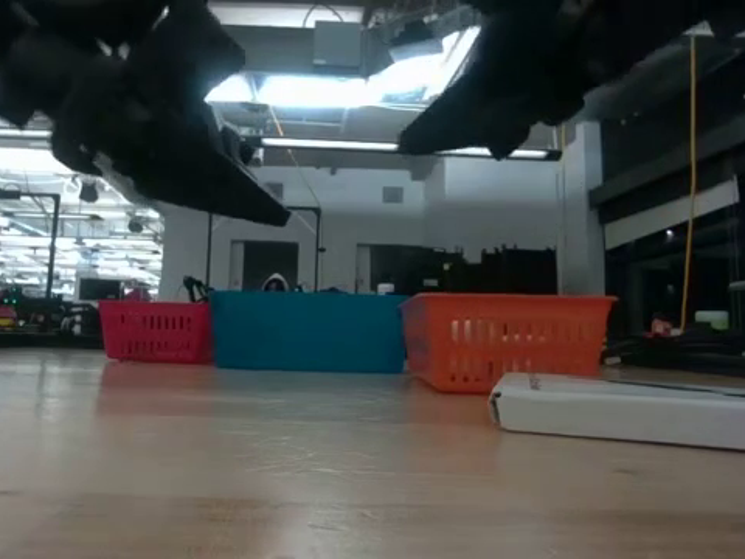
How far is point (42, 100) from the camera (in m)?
0.320
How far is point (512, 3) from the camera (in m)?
0.295
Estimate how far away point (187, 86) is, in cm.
32.1
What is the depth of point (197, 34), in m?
0.292
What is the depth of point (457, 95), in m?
0.278
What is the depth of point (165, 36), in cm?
29.7
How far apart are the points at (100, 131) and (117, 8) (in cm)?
13.4
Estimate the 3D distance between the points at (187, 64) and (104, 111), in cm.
8.8
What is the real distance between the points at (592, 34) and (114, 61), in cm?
23.9
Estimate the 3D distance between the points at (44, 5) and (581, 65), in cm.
33.0
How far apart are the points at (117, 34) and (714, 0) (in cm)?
35.2
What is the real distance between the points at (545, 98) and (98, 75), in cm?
21.6
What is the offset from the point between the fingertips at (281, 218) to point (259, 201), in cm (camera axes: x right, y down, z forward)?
-1.3, -0.9, -0.6
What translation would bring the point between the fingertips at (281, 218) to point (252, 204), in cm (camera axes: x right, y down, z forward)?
-1.7, -0.8, -0.6
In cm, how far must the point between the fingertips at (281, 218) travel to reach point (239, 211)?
2.6
